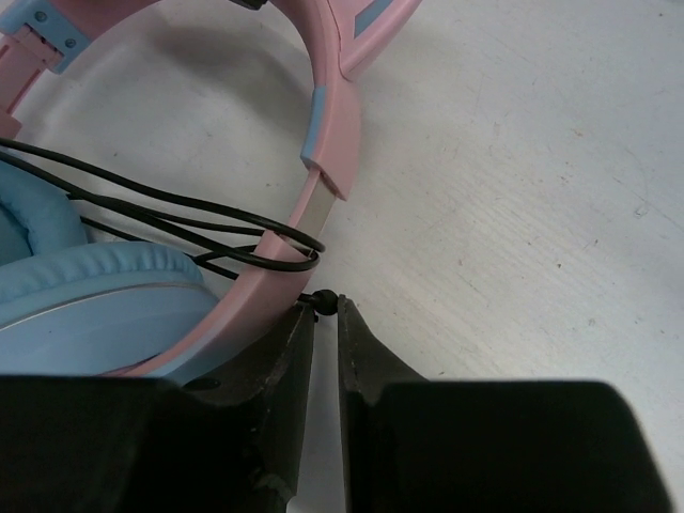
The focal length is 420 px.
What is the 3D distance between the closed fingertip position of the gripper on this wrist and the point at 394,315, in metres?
0.031

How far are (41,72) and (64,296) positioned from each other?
0.143 metres

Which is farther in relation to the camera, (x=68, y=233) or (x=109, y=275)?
(x=68, y=233)

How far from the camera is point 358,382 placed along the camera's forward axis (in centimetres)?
7.7

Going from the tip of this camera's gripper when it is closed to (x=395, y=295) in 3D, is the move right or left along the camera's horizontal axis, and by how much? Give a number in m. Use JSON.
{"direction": "right", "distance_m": 0.028}

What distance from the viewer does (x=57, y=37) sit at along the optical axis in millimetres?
181

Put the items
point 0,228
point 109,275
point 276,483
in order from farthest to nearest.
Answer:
point 0,228, point 109,275, point 276,483

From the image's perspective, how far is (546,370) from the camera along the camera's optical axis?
15.5cm

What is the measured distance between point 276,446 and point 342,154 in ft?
0.273

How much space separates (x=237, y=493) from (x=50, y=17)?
208mm

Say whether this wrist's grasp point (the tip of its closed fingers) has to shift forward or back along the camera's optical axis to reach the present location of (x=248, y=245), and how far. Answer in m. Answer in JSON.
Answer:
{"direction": "forward", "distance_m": 0.028}

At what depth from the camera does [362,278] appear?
170 mm

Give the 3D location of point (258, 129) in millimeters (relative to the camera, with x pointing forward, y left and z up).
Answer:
(189, 38, 60)

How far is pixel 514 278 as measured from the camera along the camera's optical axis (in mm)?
164

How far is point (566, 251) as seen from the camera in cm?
16.4

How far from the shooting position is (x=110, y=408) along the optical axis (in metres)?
0.032

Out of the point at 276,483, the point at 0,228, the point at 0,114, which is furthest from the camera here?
the point at 0,114

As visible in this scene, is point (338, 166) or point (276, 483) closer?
point (276, 483)

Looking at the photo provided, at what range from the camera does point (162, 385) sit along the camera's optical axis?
0.122ft

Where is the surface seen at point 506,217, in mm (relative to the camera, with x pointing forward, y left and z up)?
(169, -66, 18)

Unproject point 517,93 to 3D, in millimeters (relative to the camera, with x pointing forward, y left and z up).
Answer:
(180, -76, 73)

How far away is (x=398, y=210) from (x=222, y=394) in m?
0.124

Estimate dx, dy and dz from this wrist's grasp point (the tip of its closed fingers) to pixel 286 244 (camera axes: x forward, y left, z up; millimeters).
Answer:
(-31, 9, 22)

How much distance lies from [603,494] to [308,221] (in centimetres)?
10.1

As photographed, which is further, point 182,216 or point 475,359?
point 182,216

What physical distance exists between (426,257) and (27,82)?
196 mm

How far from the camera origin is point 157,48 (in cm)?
20.4
